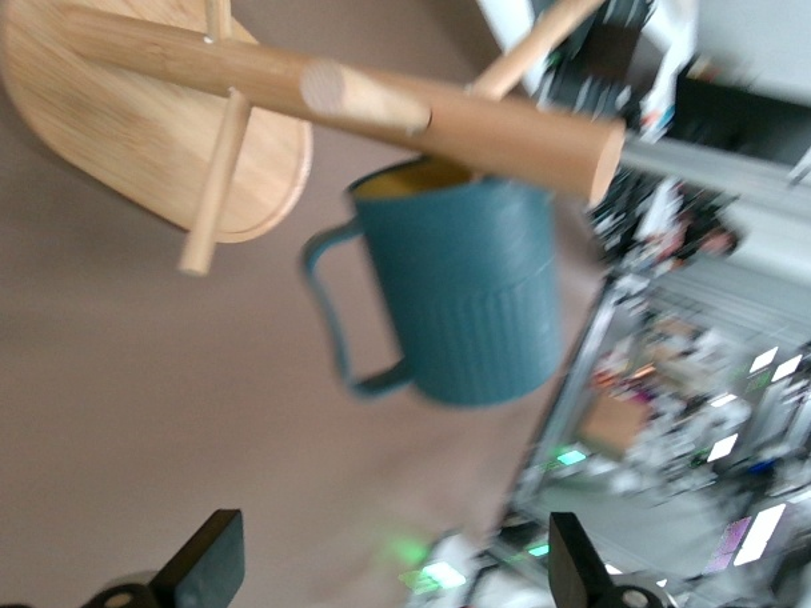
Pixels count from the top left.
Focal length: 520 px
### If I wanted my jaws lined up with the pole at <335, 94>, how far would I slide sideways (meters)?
Left 0.017 meters.

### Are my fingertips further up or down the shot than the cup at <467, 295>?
Down.

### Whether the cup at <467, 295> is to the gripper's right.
Yes.

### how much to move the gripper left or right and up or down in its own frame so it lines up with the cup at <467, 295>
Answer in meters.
Right 0.024 meters; up 0.071 meters.

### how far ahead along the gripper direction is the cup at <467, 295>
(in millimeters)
About 39 millimeters.

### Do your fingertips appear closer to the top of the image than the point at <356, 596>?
Yes.

